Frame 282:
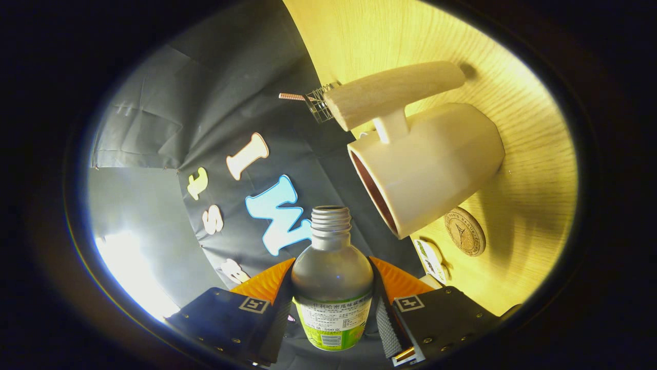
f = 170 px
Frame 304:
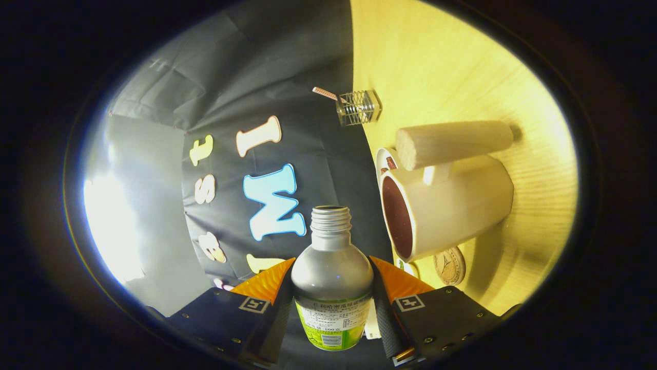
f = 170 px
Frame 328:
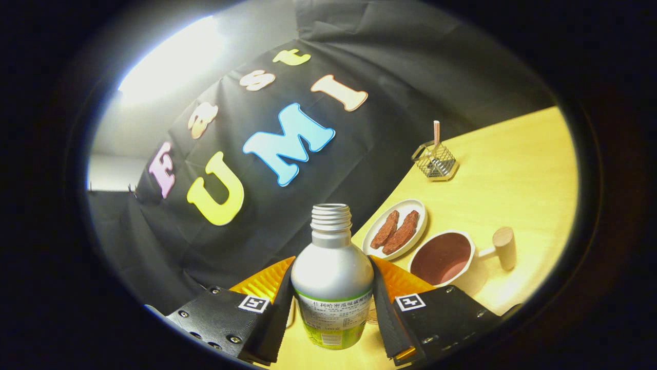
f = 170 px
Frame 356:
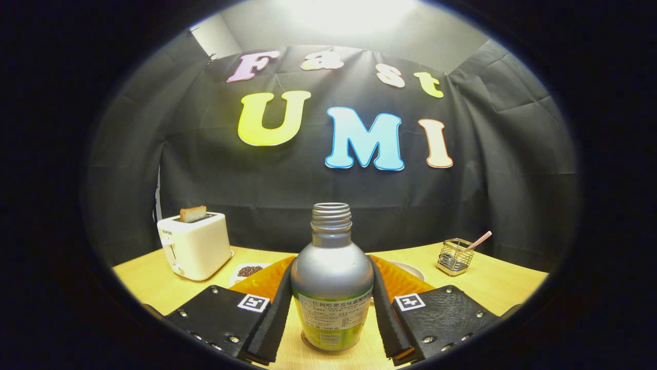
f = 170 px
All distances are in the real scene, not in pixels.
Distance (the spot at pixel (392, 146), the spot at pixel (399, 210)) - 29.5 centimetres
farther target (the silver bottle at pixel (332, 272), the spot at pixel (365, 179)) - the spot at pixel (365, 179)
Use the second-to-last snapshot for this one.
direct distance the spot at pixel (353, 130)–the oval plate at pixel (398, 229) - 50.3 centimetres
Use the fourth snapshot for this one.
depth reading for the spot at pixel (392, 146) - 63.3 centimetres
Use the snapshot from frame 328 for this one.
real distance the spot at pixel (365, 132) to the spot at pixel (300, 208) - 45.0 centimetres
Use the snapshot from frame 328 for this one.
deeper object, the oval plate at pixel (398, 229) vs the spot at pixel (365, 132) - the spot at pixel (365, 132)
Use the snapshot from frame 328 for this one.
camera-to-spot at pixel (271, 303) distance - 6.6 centimetres
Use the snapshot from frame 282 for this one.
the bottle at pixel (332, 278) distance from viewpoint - 9.3 centimetres
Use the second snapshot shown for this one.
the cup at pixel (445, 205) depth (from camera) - 8.4 centimetres
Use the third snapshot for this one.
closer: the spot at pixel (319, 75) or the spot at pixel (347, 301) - the spot at pixel (347, 301)
